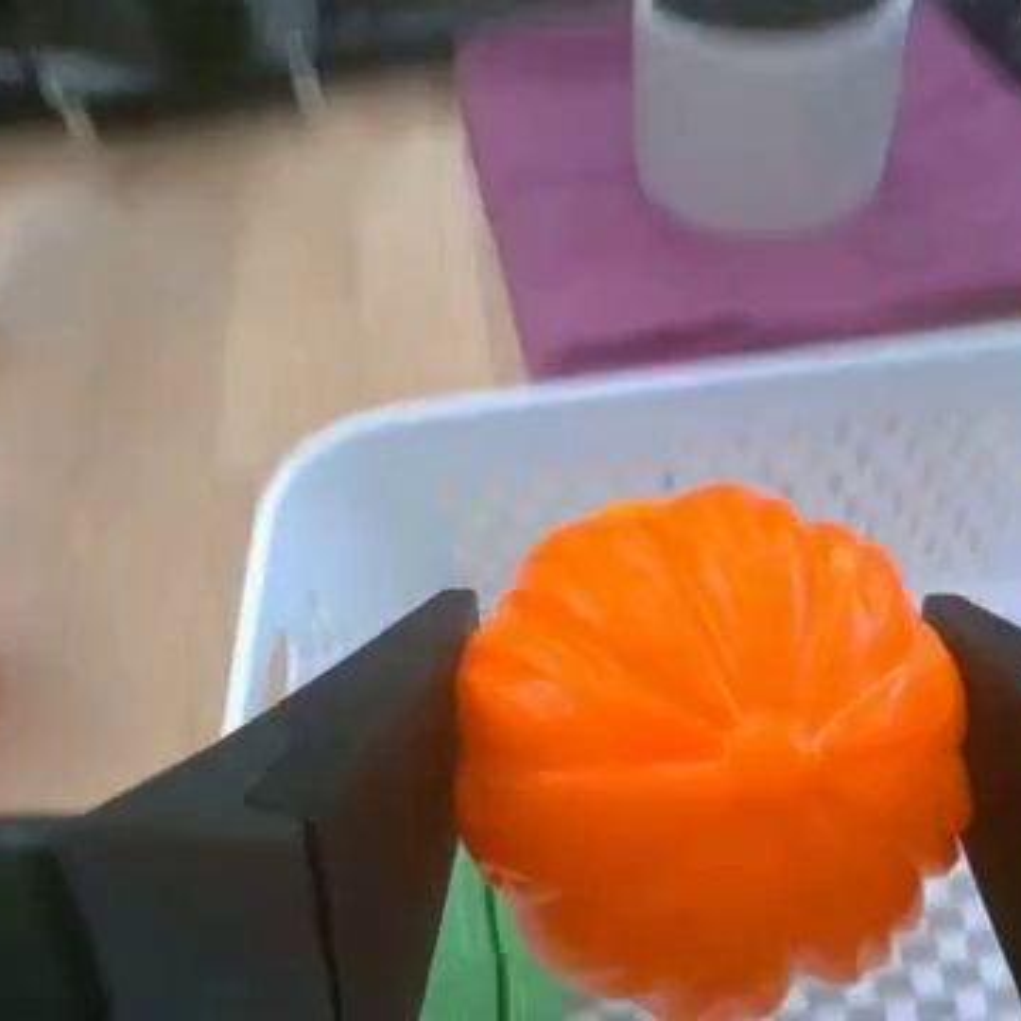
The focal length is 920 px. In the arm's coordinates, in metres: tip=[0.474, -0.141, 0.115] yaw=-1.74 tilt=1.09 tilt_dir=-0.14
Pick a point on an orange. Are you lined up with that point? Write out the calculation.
Orange: at (716, 804)
Where the gripper would land if lowered straight down: (692, 661)
Offset right in the picture ≈ 0.000 m
Offset up in the picture ≈ -0.025 m
Picture right, in the arm's axes = (cos(yaw), sin(yaw)) = (cos(-1.74), sin(-1.74)) = (-0.168, -0.986)
Picture up, in the arm's axes = (-sin(yaw), cos(yaw)) = (0.986, -0.168)
Move = offset right · picture right + offset up · picture up = 0.000 · (-0.168, -0.986) + (-0.025) · (0.986, -0.168) = (-0.025, 0.004) m
New position = tip + move = (0.474, -0.141) + (-0.025, 0.004) = (0.449, -0.137) m
Distance to move = √((-0.025)² + 0.004²) = 0.025 m
Lined up (within 0.02 m)? 0.025 ≥ 0.02, so no
